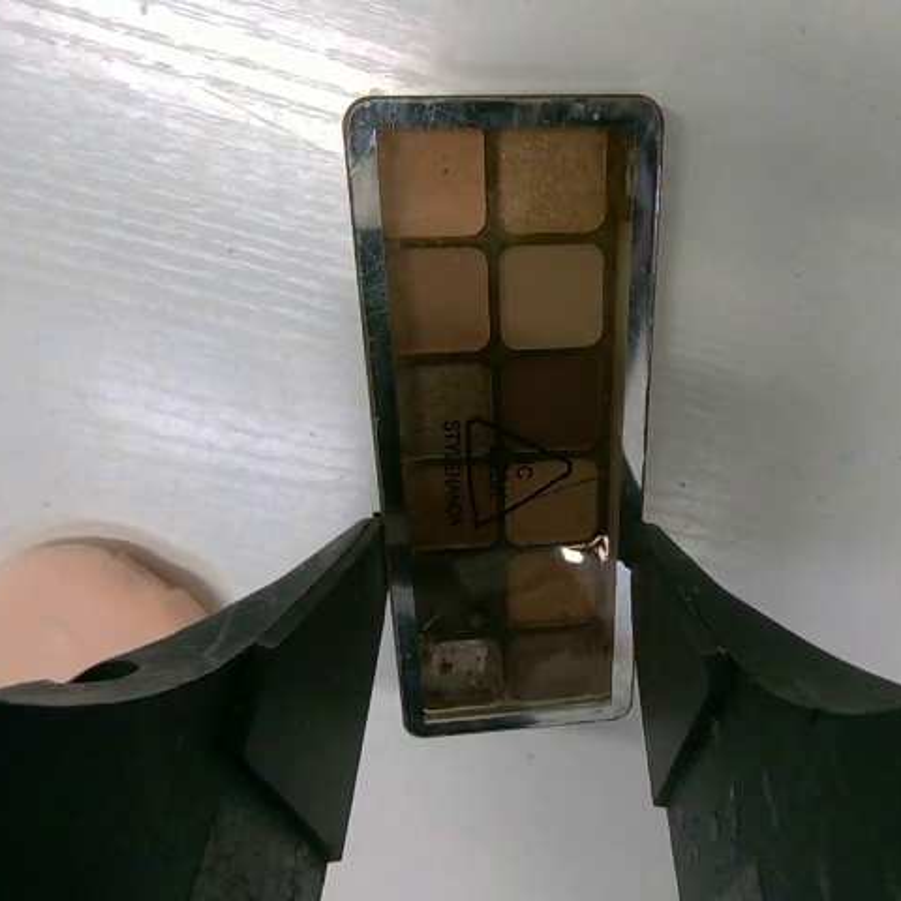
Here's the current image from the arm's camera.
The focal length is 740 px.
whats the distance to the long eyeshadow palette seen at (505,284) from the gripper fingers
0.051 metres, roughly.

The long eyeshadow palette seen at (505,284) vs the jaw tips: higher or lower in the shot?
In the shot, the long eyeshadow palette seen at (505,284) appears higher than the jaw tips.

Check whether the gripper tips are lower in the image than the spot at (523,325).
Yes.

